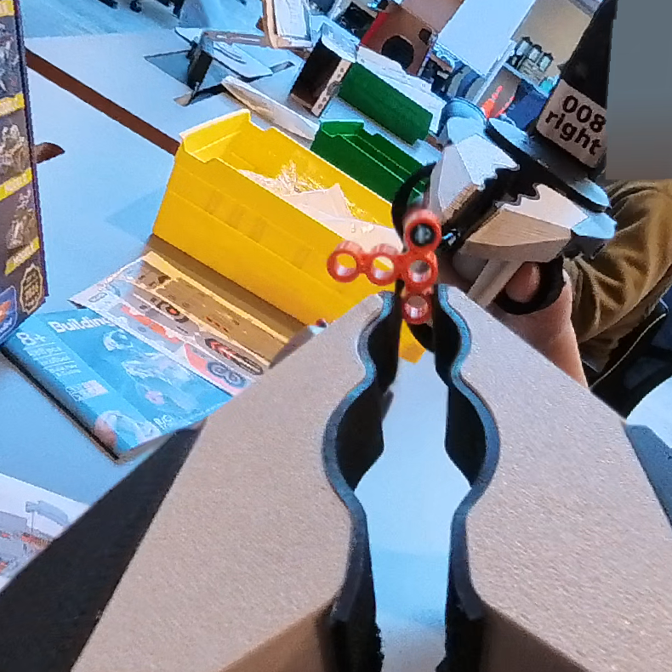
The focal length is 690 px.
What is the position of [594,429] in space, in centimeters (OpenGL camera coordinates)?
(3.6, -1.3, -9.0)

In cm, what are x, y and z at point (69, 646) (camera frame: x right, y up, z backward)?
(-2.5, -3.1, -7.1)

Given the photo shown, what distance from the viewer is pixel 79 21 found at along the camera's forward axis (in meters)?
3.754

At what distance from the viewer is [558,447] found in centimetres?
8.8

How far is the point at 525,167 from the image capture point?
1.024ft

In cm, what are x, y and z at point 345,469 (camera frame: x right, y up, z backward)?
(0.2, -1.9, -9.6)

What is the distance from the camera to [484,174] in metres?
0.259

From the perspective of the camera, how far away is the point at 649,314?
4.661ft

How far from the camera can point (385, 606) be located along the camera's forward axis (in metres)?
0.436

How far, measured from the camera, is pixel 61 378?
45.4cm

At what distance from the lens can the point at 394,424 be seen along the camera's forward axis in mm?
630

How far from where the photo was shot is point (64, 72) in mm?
938
